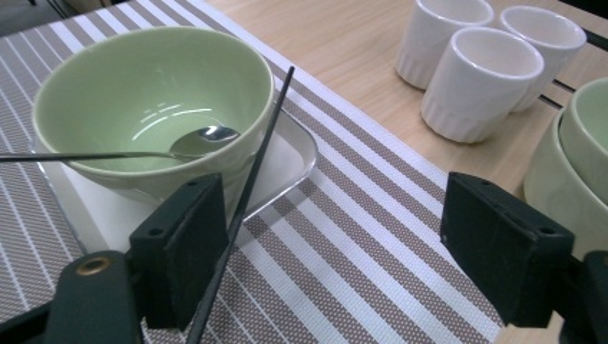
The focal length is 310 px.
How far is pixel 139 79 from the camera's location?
207 millimetres

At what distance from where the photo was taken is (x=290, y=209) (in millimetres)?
207

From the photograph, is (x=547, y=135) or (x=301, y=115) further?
(x=301, y=115)

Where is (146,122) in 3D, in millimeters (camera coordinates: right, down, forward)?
(-110, -34, 216)

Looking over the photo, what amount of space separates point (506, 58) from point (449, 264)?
163mm

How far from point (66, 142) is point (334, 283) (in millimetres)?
162

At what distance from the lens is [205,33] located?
204 mm

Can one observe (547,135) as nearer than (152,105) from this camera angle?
Yes

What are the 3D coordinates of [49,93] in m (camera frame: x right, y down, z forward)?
(-0.134, -0.041, 0.161)

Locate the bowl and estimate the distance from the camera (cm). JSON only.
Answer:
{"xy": [154, 108], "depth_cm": 21.8}

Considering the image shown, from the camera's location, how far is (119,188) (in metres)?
0.15

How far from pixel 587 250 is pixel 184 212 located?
209mm

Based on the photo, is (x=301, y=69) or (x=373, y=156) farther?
(x=301, y=69)

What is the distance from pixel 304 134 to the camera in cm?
22.3

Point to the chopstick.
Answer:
(254, 178)

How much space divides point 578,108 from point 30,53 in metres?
0.43

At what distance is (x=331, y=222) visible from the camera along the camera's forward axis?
204 mm

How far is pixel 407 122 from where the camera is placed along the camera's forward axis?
0.27 meters

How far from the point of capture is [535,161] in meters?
0.20

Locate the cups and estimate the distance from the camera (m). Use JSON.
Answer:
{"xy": [479, 80], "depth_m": 0.205}
